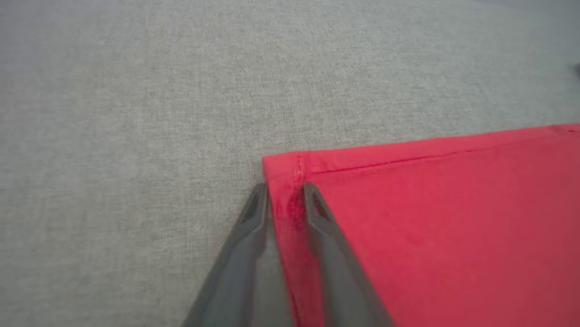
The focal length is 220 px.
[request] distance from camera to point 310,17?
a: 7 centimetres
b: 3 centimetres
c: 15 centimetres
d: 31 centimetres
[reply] c
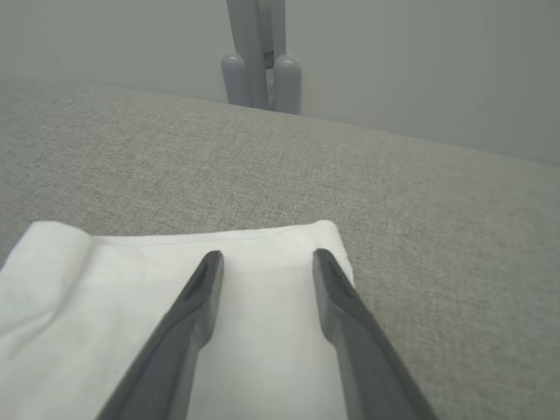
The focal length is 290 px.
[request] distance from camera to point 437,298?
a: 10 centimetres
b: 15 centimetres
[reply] a
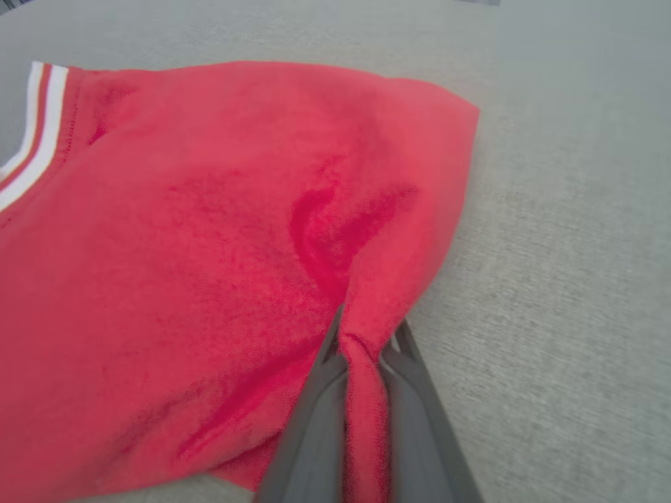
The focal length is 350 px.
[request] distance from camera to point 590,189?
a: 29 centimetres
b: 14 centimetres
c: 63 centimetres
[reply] b
